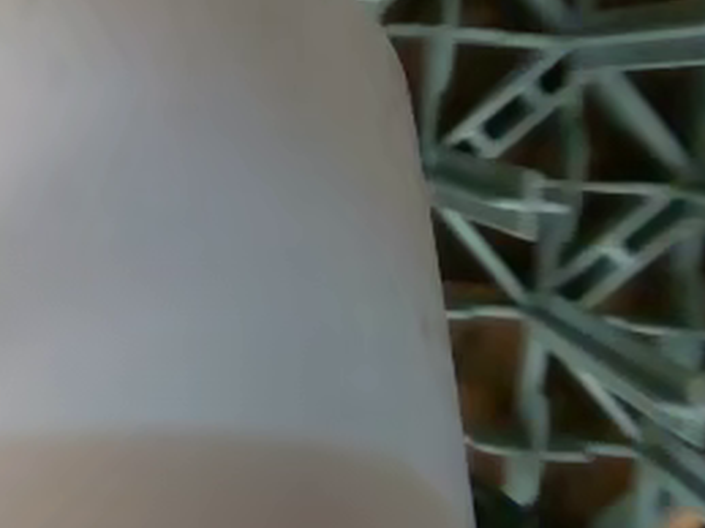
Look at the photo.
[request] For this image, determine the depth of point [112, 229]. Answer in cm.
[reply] 7.4 centimetres
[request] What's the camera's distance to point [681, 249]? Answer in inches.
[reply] 10.7 inches
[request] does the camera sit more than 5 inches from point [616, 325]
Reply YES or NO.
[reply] YES
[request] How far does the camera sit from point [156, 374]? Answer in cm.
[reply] 6.9 centimetres
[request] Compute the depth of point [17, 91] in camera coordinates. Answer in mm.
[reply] 80 millimetres
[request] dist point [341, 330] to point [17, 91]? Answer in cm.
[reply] 3.8 centimetres
